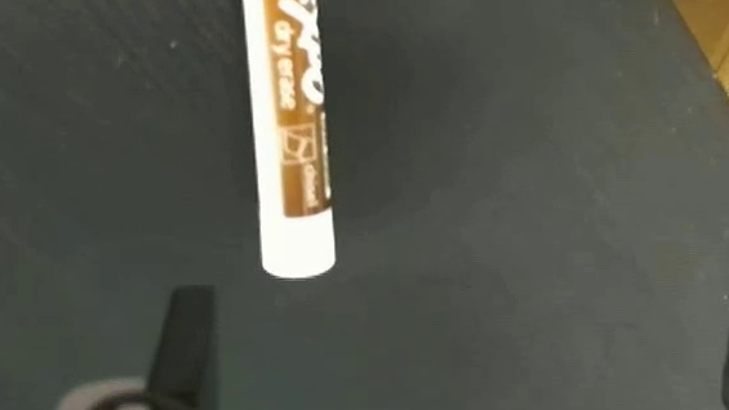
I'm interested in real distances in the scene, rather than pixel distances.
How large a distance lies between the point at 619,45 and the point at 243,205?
10.6 centimetres

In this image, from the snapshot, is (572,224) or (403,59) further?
(572,224)

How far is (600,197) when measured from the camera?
10.52 inches

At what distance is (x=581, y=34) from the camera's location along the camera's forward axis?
0.25m

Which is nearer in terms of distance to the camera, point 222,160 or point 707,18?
point 222,160

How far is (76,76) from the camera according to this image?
0.22 meters

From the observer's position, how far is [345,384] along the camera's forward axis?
0.883 ft

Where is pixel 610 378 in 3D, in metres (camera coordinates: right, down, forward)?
(0.073, 0.052, 0.289)

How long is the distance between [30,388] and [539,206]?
0.481 feet

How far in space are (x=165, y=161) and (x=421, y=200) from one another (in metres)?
0.07

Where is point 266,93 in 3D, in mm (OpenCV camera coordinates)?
(-23, -26, 220)

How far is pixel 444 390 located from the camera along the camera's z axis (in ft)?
0.91

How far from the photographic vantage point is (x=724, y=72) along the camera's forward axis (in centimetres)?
63.4

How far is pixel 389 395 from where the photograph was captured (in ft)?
0.90

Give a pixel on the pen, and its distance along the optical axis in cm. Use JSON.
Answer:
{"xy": [285, 70], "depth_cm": 21.7}

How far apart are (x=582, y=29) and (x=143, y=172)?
0.387 feet

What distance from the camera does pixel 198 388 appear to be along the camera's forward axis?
0.408ft

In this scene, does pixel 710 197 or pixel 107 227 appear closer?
pixel 107 227
